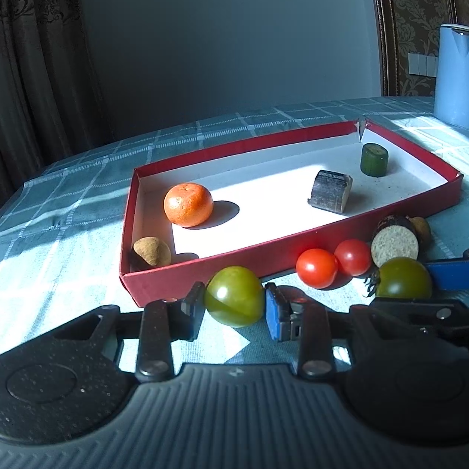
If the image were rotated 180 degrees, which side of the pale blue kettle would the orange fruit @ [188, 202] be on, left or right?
right
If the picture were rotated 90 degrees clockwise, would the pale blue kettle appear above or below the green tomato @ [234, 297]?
below
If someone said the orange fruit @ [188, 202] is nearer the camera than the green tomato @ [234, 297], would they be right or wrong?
wrong
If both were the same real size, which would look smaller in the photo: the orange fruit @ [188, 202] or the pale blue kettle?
the pale blue kettle
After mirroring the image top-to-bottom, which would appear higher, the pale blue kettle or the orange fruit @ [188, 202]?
the orange fruit
